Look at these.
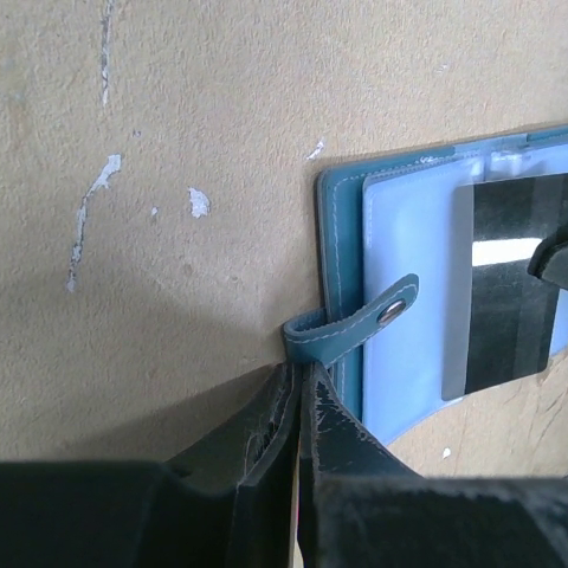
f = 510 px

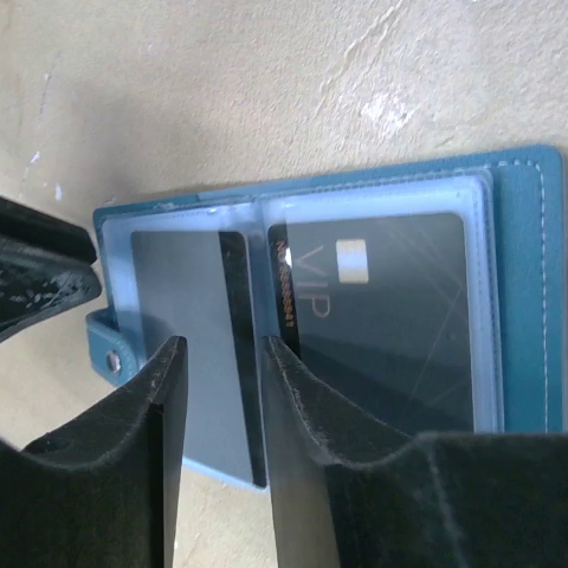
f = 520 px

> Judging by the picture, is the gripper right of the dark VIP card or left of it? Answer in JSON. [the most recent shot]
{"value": "left"}
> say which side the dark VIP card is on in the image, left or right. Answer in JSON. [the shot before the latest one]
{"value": "right"}
